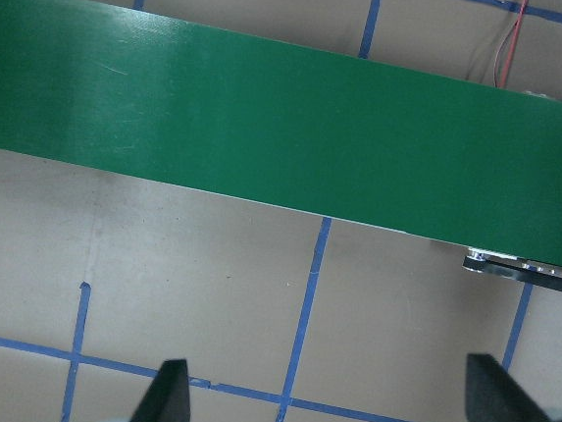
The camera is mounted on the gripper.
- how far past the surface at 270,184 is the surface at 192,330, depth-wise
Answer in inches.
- Approx. 3.9 in
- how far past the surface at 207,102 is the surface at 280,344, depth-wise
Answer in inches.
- Approx. 4.2 in
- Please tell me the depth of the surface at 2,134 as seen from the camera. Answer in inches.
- Approx. 16.8 in
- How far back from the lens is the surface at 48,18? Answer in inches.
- Approx. 16.3 in
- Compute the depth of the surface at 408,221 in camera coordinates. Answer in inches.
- Approx. 16.8 in
